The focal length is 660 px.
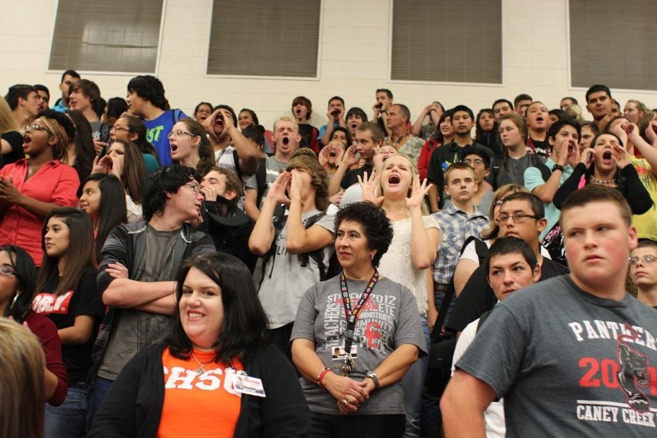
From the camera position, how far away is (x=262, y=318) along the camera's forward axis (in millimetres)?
2590

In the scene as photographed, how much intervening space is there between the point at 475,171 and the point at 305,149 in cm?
150

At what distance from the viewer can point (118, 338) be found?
10.3 feet

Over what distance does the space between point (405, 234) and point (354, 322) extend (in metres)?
0.97

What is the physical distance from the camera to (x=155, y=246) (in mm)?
3338

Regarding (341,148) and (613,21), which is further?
(613,21)

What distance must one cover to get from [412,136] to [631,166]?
327cm

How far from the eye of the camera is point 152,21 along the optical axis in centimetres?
1086

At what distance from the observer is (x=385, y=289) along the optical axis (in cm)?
344

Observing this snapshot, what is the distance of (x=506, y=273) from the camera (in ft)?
10.3

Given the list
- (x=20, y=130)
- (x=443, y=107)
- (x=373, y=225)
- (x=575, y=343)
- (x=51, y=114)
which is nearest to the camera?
(x=575, y=343)

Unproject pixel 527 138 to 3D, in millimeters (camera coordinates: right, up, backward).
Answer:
(2058, 832, -6852)

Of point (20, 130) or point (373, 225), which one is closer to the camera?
point (373, 225)

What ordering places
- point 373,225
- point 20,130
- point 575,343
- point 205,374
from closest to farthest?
point 575,343
point 205,374
point 373,225
point 20,130

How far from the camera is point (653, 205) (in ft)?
16.3

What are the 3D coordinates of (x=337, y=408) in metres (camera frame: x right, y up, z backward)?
(0.04, -0.88, -3.09)

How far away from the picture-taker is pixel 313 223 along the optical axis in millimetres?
4066

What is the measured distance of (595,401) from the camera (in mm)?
1739

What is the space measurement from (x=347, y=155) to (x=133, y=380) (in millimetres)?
4045

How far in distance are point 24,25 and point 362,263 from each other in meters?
9.57

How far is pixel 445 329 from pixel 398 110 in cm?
449

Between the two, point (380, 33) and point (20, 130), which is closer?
point (20, 130)

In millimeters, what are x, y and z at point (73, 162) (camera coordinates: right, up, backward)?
(-1920, 423, -4992)
